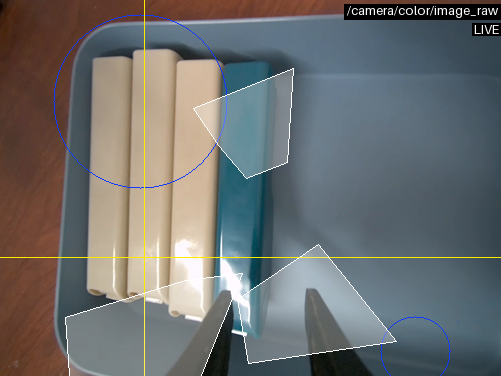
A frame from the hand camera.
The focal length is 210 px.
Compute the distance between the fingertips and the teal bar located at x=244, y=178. 0.058 m
